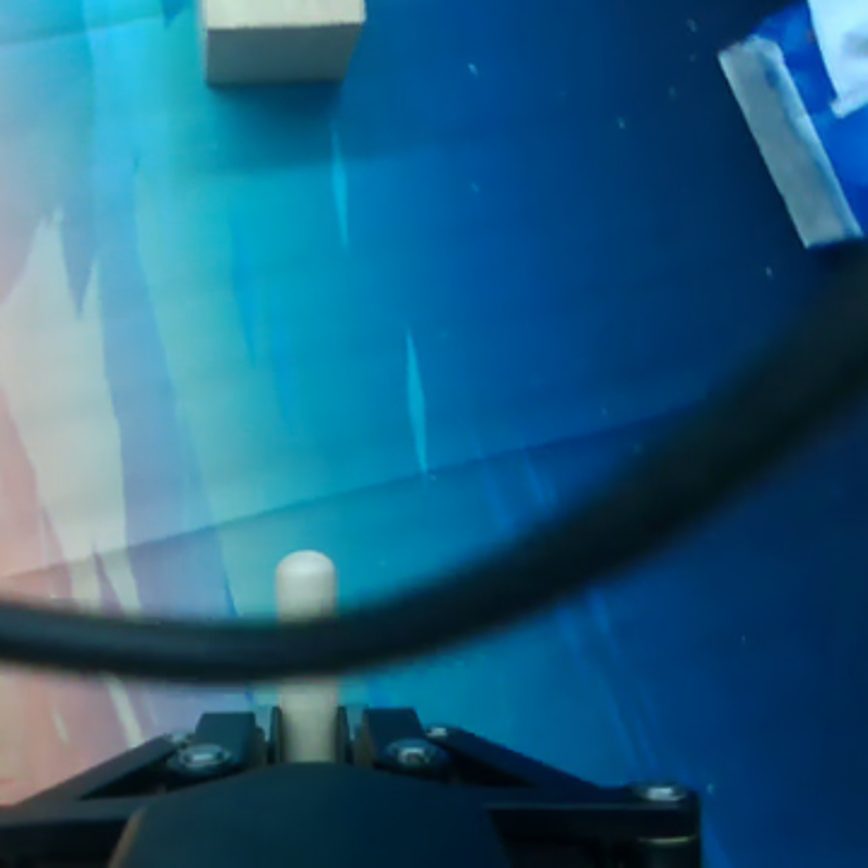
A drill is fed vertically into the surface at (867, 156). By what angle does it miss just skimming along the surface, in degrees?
72
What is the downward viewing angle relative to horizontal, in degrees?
79
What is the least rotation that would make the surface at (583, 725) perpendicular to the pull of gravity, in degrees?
0
